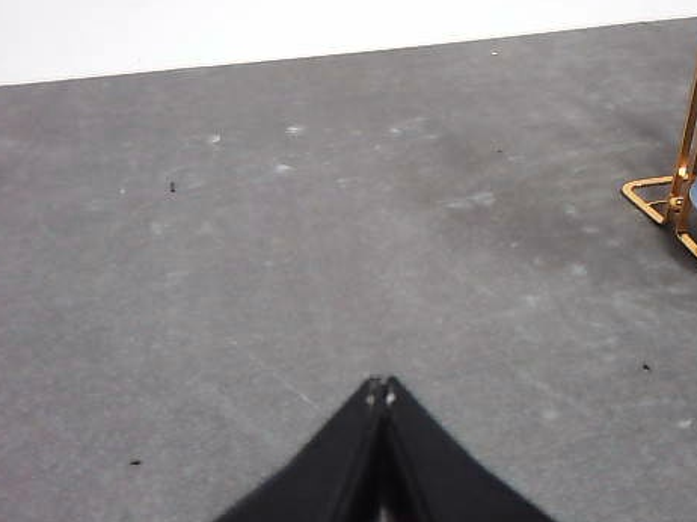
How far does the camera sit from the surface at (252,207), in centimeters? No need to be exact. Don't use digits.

Forty-six centimetres.

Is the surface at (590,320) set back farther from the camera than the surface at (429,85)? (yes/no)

No.

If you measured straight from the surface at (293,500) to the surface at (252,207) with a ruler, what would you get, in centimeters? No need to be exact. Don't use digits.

Thirty-eight centimetres.

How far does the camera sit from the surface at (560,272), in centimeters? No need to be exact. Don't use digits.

Thirty-seven centimetres.

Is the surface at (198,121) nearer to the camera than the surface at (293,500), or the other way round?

The surface at (293,500).

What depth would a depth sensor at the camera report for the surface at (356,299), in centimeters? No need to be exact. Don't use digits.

Thirty-six centimetres.

